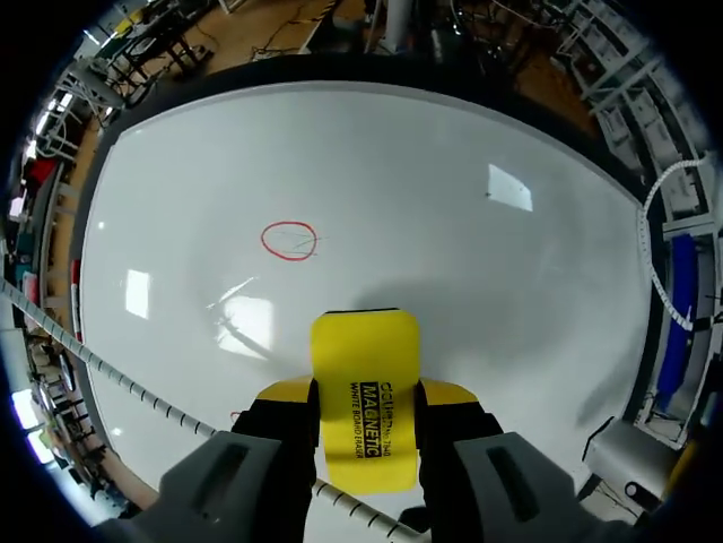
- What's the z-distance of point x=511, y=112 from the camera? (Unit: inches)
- 6.5 inches
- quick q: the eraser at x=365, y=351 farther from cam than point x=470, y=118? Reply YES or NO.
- NO
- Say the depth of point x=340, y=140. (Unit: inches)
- 6.4 inches
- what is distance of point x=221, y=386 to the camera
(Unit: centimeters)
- 15.5 centimeters
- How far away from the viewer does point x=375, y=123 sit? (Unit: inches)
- 6.4 inches
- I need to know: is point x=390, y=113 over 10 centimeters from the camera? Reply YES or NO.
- YES
